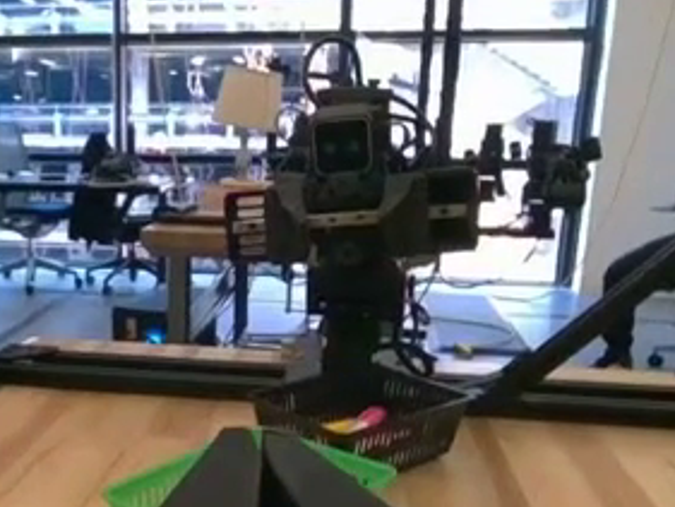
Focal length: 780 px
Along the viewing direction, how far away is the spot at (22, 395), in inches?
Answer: 28.9 inches
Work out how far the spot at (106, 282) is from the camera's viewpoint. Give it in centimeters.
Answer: 433.7 centimeters
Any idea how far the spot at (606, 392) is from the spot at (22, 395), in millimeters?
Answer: 574 millimeters
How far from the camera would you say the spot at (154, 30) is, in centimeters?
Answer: 466.9 centimeters
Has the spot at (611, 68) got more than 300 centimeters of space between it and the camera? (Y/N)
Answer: Y
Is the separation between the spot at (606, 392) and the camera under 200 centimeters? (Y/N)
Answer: Y
